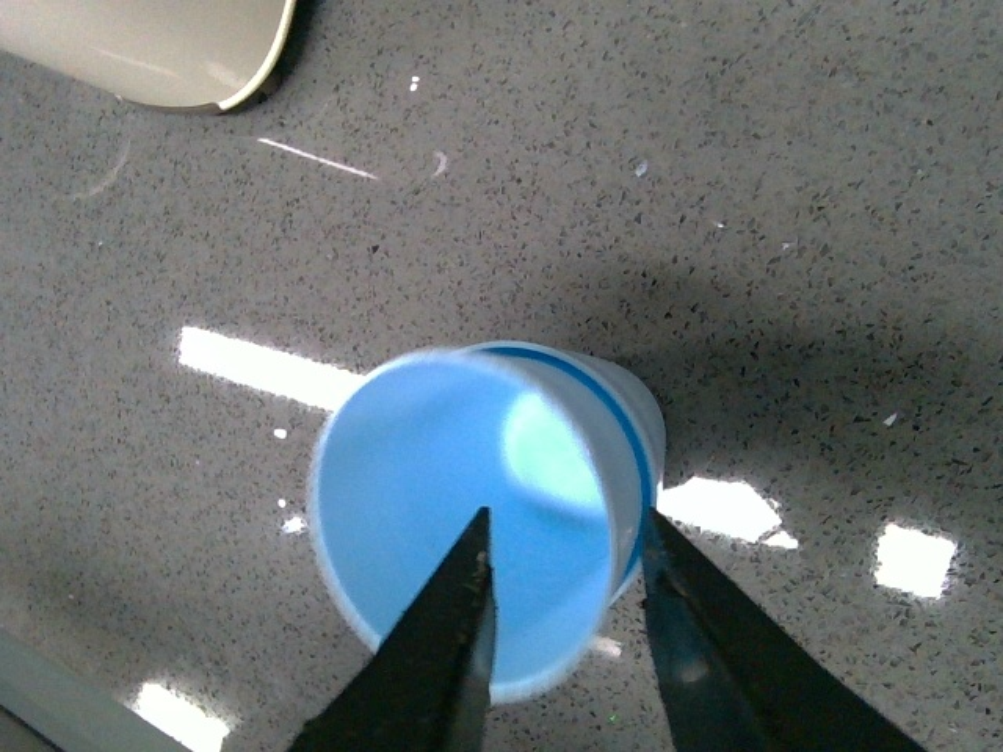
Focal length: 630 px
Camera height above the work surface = 22.9 centimetres
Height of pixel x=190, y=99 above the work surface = 2.8 centimetres
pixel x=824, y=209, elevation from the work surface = 0.0 centimetres
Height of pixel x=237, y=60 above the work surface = 3.0 centimetres
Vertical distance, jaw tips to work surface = 13.6 centimetres
